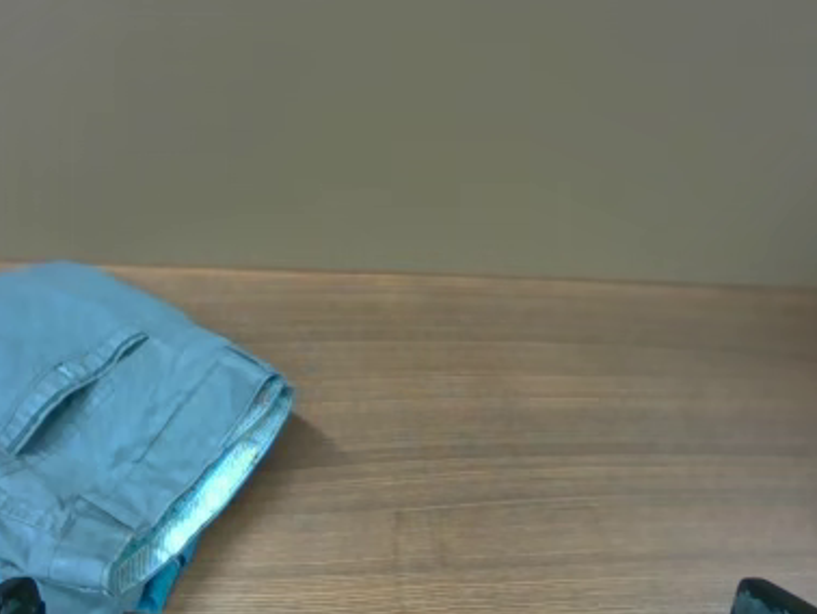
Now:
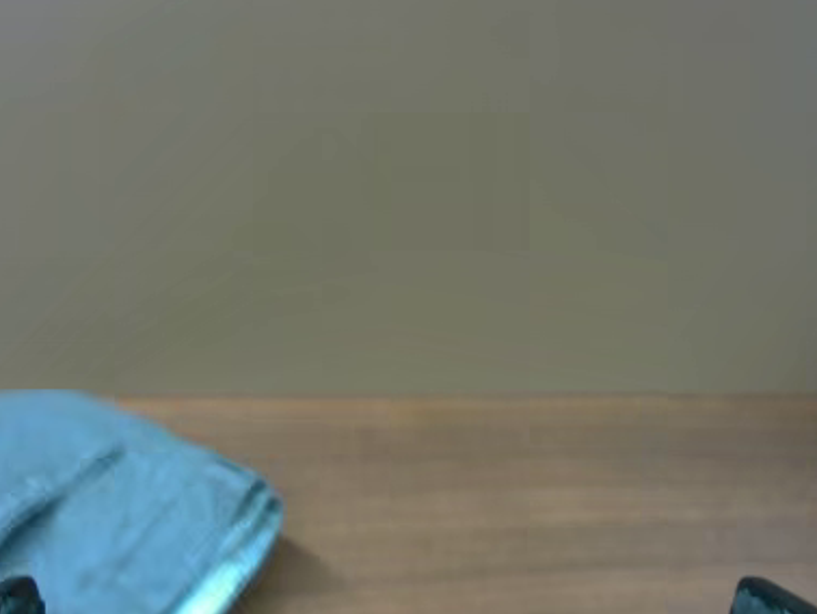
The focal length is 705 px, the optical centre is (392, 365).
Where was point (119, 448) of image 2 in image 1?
[143, 336]
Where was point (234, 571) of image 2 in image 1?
[249, 450]
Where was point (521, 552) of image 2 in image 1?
[506, 434]
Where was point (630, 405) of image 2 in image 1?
[622, 291]
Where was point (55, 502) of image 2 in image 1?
[87, 387]
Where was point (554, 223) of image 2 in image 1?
[570, 115]
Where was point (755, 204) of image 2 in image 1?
[777, 105]
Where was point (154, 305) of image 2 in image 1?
[165, 178]
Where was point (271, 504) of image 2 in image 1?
[283, 392]
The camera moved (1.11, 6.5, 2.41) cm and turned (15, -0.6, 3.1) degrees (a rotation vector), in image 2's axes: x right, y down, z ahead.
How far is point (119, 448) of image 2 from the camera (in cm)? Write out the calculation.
In image 1: (143, 336)
Lens distortion: small
Corrected for the turn = (143, 336) rotated by (-15, 0.6, -3.1) degrees = (149, 537)
Disparity in y = 537 − 448 = 89 px
Pixels from centre = 537 − 365 = 172 px
Depth = (focal length × move down − pixels from centre × move ahead) ÷ disparity = (705 × 6.5 − 172 × 2.41) ÷ 89 = (4582.5 − 414.52) ÷ 89 = 4167.98 ÷ 89 = 46.8 cm
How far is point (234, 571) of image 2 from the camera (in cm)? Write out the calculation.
In image 1: (249, 450)
Lens distortion: small
Corrected for the turn = (249, 450) rotated by (-15, 0.6, -3.1) degrees = (257, 656)
Disparity in y = 656 − 571 = 85 px
Pixels from centre = 656 − 365 = 291 px
Depth = (focal length × move down − pixels from centre × move ahead) ÷ disparity = (705 × 6.5 − 291 × 2.41) ÷ 85 = (4582.5 − 701.31) ÷ 85 = 3881.19 ÷ 85 = 45.7 cm
